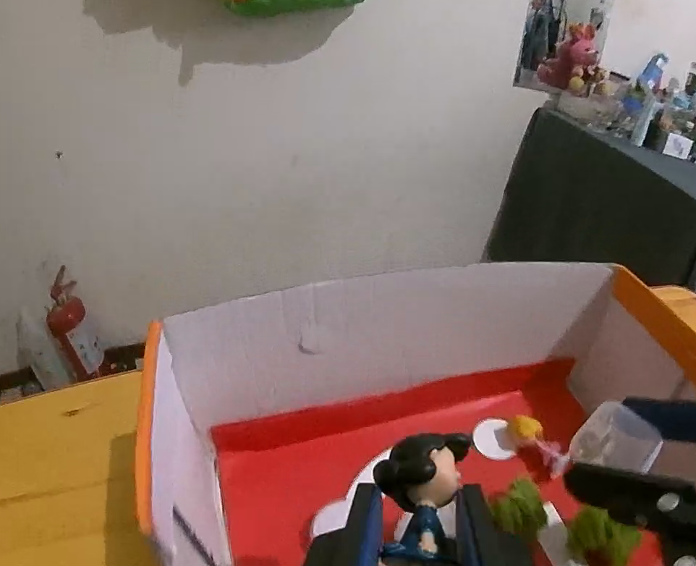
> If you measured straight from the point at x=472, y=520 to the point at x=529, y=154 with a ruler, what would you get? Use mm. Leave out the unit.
1314
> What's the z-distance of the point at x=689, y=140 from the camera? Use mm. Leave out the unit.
1014
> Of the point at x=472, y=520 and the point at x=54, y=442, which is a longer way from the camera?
point at x=54, y=442
